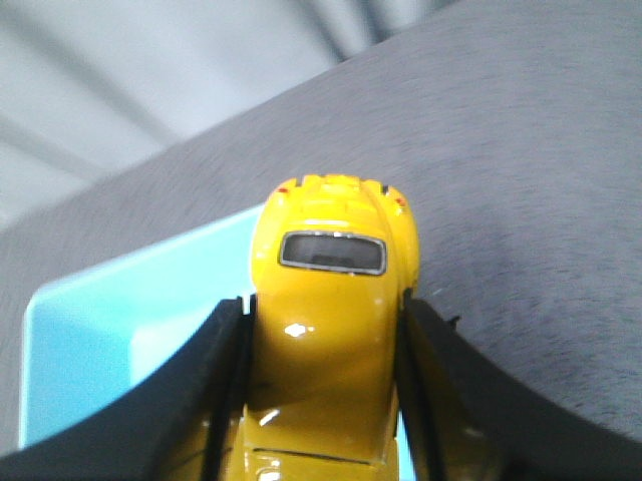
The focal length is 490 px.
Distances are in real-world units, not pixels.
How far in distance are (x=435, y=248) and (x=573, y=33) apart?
22.4 cm

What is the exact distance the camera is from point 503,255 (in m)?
0.36

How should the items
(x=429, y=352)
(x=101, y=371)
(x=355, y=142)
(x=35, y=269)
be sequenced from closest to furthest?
(x=429, y=352) < (x=101, y=371) < (x=355, y=142) < (x=35, y=269)

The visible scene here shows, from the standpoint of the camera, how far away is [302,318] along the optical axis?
0.367 feet

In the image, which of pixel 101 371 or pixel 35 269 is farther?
pixel 35 269

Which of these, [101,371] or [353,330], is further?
[101,371]

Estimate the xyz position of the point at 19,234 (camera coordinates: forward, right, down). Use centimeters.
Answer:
(54.5, -33.2, 1.8)

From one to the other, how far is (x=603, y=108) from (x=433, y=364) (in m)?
0.37

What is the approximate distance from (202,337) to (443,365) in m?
0.05

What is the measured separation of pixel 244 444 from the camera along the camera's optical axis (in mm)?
114

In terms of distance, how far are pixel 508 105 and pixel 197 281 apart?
291mm

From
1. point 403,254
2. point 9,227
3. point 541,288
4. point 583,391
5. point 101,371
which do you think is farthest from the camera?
point 9,227

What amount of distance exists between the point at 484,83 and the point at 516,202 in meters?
0.12

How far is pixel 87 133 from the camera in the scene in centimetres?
47.1

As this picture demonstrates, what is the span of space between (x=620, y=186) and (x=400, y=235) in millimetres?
300

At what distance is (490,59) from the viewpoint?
44.1 cm

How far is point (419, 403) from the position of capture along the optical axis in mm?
98

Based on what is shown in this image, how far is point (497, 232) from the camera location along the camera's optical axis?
371mm

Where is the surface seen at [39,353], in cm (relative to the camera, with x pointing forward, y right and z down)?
(33.6, -19.1, 9.2)

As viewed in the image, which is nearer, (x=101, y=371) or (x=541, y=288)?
(x=541, y=288)

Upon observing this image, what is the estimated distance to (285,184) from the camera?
5.19 inches

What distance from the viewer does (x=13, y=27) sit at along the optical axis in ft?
1.23

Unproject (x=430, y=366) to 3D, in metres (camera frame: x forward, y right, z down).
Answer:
(0.092, 0.020, 0.028)
